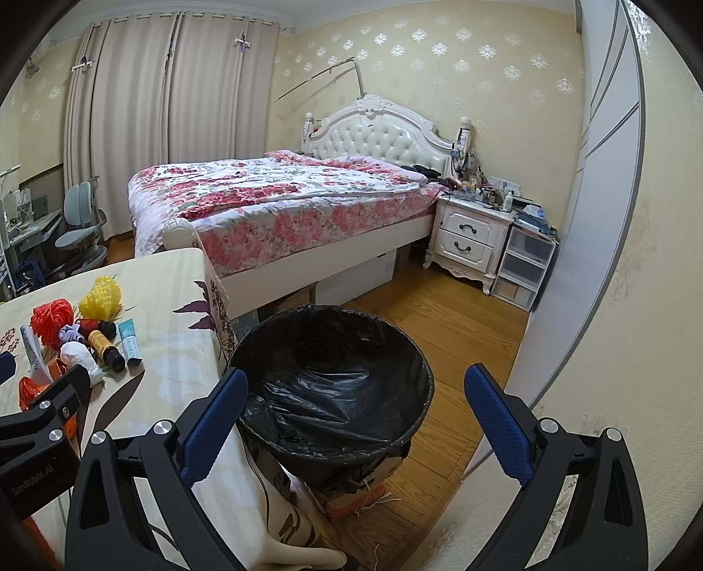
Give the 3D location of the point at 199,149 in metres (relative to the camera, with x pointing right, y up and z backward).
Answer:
(-1.707, 1.604, -2.278)

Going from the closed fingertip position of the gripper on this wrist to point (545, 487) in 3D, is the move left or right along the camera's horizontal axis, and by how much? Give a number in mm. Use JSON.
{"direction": "right", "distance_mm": 45}

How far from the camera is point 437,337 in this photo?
4.201ft

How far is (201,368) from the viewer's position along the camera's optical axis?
0.749 ft

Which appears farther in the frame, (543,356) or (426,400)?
(543,356)

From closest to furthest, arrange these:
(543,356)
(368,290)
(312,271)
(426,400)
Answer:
(426,400)
(543,356)
(312,271)
(368,290)

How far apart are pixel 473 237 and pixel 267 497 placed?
1.757m

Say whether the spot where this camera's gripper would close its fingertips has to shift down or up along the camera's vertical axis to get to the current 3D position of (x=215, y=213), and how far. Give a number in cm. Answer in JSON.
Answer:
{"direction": "up", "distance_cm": 28.3}

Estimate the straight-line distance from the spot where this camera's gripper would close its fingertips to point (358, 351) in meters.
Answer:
0.323

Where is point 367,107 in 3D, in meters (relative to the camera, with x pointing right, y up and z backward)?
(0.114, 1.761, -2.084)

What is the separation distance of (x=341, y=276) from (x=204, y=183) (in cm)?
80.6

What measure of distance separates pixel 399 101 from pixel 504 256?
164.5cm

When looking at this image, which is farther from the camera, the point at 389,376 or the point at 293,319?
the point at 293,319

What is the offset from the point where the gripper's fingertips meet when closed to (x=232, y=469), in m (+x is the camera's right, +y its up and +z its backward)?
(-0.092, -0.093, -0.025)

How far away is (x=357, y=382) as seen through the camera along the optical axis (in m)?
0.415

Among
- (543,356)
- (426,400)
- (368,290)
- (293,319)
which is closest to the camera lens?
(426,400)

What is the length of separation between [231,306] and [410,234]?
1.166 m

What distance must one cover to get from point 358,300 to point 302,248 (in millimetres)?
583

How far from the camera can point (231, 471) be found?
15.3 cm

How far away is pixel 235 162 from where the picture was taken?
1.992 metres

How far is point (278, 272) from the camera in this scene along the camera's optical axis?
95.7 cm

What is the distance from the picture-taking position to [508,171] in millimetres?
1657

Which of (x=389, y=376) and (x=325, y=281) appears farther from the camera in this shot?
(x=325, y=281)

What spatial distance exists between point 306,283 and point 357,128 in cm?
192.2

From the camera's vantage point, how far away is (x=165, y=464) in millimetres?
46

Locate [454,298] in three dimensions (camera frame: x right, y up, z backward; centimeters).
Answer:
(62.2, -2.2, -161.2)

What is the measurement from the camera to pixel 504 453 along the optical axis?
6.8cm
